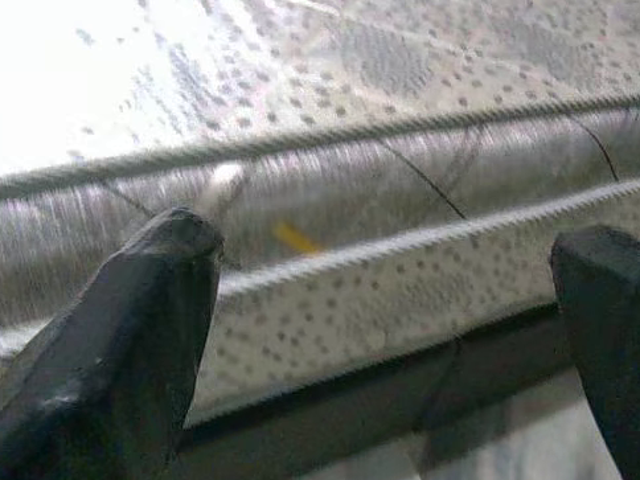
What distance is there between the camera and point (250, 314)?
31.1 centimetres

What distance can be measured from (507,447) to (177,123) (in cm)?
55.4

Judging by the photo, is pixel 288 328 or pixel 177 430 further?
pixel 288 328

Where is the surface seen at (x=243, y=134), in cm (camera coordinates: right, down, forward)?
(-4.1, -5.7, 28.7)

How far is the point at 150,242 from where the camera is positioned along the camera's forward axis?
80mm

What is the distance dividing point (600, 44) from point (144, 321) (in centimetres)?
48.9

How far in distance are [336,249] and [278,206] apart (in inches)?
1.85

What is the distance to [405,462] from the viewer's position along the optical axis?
60.9 centimetres

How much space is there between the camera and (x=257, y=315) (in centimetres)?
31.5

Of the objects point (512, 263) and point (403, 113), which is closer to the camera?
point (403, 113)

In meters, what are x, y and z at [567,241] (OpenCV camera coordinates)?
(0.045, 0.000, 0.095)

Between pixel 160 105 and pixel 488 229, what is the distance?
0.709 ft

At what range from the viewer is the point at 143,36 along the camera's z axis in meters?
0.345

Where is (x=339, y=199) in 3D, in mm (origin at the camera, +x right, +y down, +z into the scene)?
(11, -23, 296)

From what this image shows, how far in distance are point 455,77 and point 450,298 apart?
16.0cm

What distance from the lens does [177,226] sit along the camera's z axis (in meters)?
0.089

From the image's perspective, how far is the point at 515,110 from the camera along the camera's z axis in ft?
1.110

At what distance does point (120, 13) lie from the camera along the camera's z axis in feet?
1.190

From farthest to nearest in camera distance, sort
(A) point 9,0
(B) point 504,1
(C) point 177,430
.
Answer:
1. (B) point 504,1
2. (A) point 9,0
3. (C) point 177,430

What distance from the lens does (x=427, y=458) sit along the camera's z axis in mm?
616

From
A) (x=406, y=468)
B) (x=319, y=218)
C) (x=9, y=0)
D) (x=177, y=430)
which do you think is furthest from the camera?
(x=406, y=468)

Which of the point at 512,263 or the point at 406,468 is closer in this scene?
the point at 512,263
